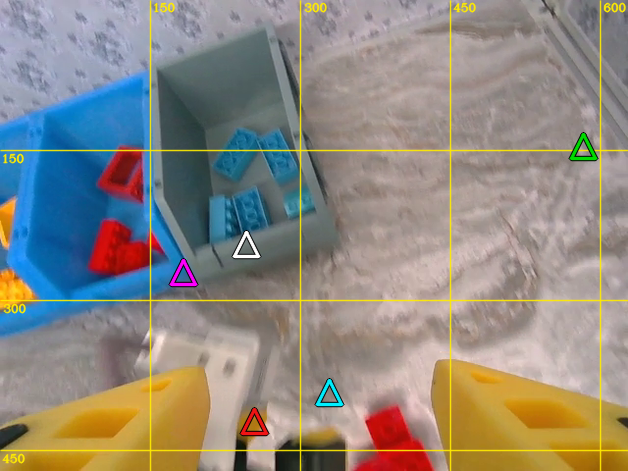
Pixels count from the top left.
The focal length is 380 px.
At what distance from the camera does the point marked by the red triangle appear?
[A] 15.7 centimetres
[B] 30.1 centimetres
B
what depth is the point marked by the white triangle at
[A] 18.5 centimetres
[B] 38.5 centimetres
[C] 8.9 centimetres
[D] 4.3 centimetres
B
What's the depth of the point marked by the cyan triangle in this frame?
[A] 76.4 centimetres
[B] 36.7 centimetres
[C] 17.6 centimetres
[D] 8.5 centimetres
B
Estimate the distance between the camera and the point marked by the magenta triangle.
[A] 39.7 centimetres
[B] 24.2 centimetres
A
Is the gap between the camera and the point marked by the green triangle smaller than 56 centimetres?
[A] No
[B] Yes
B
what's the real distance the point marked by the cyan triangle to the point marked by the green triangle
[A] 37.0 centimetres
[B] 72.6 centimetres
A
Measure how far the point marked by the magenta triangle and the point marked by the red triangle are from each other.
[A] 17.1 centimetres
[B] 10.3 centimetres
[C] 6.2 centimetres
A
